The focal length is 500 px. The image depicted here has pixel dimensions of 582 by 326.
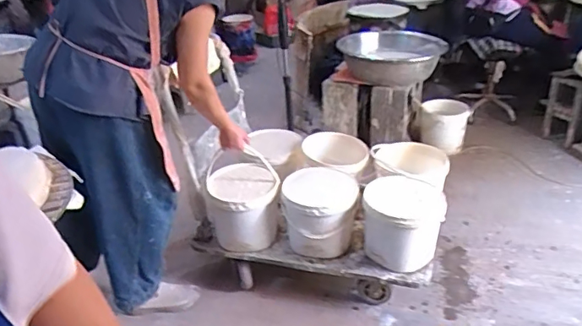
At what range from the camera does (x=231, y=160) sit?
198.8cm

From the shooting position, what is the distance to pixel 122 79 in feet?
4.530

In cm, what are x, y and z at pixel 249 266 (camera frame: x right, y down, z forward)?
(-16.0, 39.9, 193.5)

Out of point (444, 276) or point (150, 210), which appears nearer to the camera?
point (150, 210)

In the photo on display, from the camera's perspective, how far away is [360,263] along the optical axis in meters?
1.758

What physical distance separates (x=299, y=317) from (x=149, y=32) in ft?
3.706

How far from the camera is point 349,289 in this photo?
75.58 inches

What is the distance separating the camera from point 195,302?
1872 mm

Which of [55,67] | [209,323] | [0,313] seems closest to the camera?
[0,313]

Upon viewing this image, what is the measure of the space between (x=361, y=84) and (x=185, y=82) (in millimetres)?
1517

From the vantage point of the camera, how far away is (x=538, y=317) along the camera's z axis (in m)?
1.749

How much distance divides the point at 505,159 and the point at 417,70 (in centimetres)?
68.5

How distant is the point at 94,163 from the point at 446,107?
2.001 m

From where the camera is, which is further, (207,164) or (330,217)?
(207,164)

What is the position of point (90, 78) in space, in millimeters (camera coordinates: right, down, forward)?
(-537, -225, 1345)

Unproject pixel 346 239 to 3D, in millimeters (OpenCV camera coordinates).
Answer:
(201, 275, 1803)

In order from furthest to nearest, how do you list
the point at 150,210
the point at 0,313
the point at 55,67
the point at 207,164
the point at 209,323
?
1. the point at 207,164
2. the point at 209,323
3. the point at 150,210
4. the point at 55,67
5. the point at 0,313

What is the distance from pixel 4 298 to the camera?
268 millimetres

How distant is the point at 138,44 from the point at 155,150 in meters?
0.330

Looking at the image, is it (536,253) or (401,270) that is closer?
(401,270)

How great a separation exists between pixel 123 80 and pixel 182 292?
0.872 metres

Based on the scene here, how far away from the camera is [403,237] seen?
1639 mm

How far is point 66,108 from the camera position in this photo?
139.4 cm
